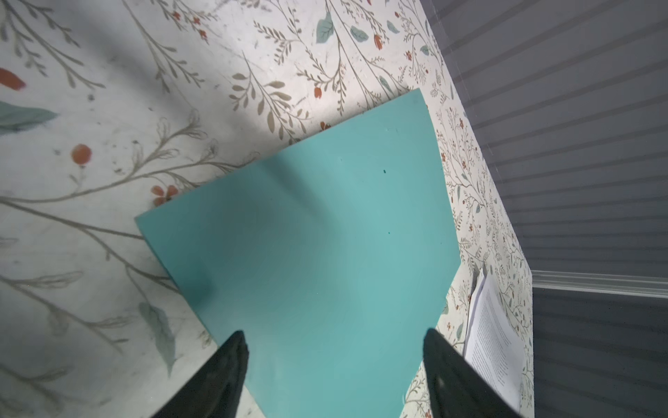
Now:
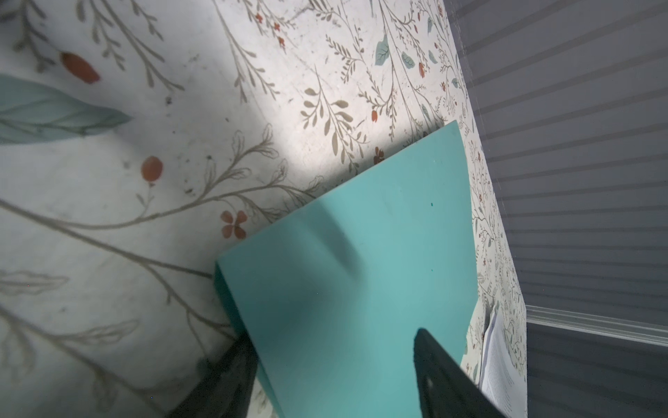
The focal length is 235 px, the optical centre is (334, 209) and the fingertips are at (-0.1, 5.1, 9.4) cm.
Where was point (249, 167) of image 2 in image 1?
[176, 147]
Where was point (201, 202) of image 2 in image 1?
[131, 179]
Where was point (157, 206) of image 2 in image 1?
[89, 184]
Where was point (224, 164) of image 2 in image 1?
[151, 147]
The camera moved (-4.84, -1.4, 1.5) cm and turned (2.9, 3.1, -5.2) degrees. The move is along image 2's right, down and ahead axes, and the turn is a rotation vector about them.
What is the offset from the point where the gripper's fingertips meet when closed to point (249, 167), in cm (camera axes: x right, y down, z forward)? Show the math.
Match in image 1: (176, 147)
Lens distortion: small
Without the rotation = (176, 147) rotated by (-2.9, -3.1, 5.2) degrees = (165, 143)
Parallax in x = 165 - 249 = -84 px
Pixels from centre = 165 - 334 = -169 px
Depth = (focal length * move right - pixels from centre * move ahead) / parallax = (235 * (-4.84) - (-169) * 1.5) / (-84) = (-1137.4 - (-253.5)) / (-84) = -883.9 / (-84) = 10.5 cm
Right of the camera = (x - centre x) * depth / focal length = (249 - 334) * 10.5 / 235 = -3.8 cm
Down from the camera = (y - centre y) * depth / focal length = (167 - 209) * 10.5 / 235 = -1.9 cm
Offset = (right, down, depth) - fingertips = (-3.8, -1.9, 10.5) - (-0.1, 5.1, 9.4) = (-3.7, -7.0, 1.1) cm
Between the fingers? no
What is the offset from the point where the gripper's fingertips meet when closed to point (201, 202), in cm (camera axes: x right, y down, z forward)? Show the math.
Match in image 1: (131, 179)
Lens distortion: small
Without the rotation = (131, 179) rotated by (-2.9, -3.1, 5.2) degrees = (113, 170)
Parallax in x = 113 - 201 = -88 px
Pixels from centre = 113 - 334 = -221 px
Depth = (focal length * move right - pixels from centre * move ahead) / parallax = (235 * (-4.84) - (-221) * 1.5) / (-88) = (-1137.4 - (-331.5)) / (-88) = -805.9 / (-88) = 9.2 cm
Right of the camera = (x - centre x) * depth / focal length = (201 - 334) * 9.2 / 235 = -5.2 cm
Down from the camera = (y - centre y) * depth / focal length = (202 - 209) * 9.2 / 235 = -0.3 cm
Offset = (right, down, depth) - fingertips = (-5.2, -0.3, 9.2) - (-0.1, 5.1, 9.4) = (-5.1, -5.4, -0.2) cm
Between the fingers? no
